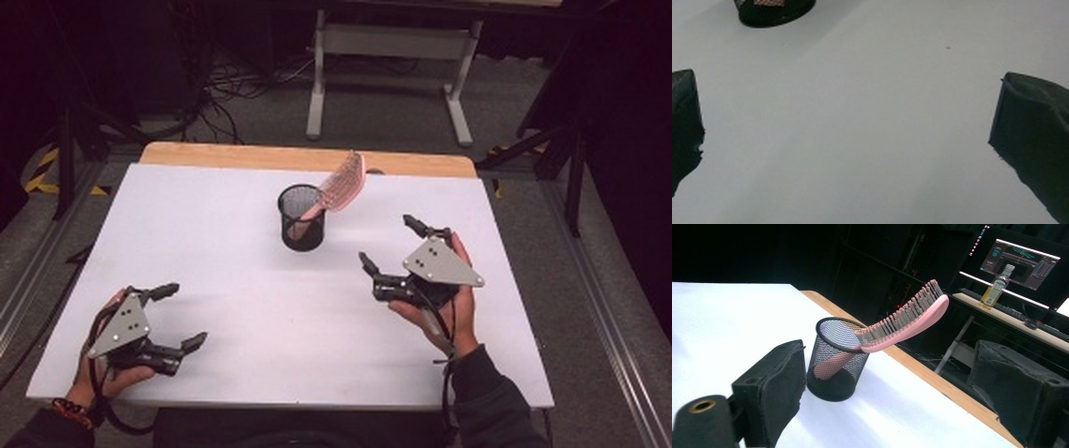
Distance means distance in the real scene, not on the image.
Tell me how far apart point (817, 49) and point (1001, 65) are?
13.7 centimetres

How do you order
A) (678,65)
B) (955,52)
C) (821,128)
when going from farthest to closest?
(678,65) → (955,52) → (821,128)

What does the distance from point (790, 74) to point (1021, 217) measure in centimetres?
17.2

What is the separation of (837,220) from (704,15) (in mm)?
303

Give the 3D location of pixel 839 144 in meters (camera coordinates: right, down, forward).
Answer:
(-0.019, 0.019, 0.188)

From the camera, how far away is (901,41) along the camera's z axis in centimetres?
26.0

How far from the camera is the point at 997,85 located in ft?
0.701

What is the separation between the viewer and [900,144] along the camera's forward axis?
0.605 feet

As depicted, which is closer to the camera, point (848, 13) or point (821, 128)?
point (821, 128)

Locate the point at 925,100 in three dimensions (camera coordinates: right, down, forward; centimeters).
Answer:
(3.3, -0.8, 20.9)

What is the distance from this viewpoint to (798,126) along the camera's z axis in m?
0.201

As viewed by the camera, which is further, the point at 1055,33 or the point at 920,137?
the point at 1055,33

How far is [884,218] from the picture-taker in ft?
0.503

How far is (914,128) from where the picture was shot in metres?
0.193

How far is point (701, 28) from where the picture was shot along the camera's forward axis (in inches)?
12.51

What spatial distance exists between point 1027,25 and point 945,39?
62 millimetres

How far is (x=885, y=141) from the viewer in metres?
0.187

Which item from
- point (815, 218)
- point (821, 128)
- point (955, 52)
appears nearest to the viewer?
point (815, 218)

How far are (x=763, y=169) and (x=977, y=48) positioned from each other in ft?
0.561

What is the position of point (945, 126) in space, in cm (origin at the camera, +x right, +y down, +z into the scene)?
(4.1, 0.8, 19.2)

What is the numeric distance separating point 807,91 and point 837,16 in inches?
4.20

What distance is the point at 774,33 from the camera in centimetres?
29.2

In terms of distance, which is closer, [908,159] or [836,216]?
[836,216]
